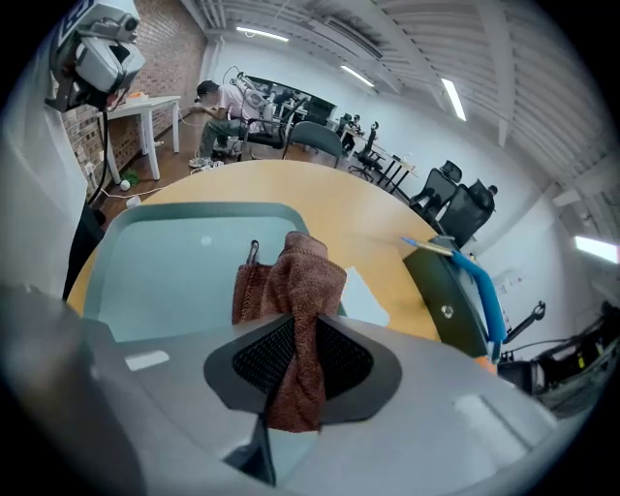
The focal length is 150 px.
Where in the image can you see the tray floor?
(164,261)

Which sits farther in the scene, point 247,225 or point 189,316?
point 247,225

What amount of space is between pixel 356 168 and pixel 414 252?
3546 millimetres

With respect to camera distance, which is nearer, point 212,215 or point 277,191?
point 212,215

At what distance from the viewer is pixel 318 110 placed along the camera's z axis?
9.601 feet

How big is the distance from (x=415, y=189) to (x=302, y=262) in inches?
172.90

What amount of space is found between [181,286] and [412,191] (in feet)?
14.745

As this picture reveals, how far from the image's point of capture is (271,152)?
2197mm

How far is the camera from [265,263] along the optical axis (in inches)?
6.03

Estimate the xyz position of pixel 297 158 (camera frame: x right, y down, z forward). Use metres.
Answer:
(-0.181, -1.560, 2.471)

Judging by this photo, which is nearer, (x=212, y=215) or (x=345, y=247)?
(x=212, y=215)

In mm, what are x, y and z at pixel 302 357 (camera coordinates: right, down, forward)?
(-4, 88, 95)

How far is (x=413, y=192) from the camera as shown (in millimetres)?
3250

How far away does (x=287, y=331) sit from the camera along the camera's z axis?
9.3 cm

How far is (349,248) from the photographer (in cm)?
22.0

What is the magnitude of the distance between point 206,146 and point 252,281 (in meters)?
1.862

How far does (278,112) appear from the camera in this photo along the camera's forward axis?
130.18 inches

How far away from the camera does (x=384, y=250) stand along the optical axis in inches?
9.96

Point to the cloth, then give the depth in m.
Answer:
(296, 282), 0.113 m
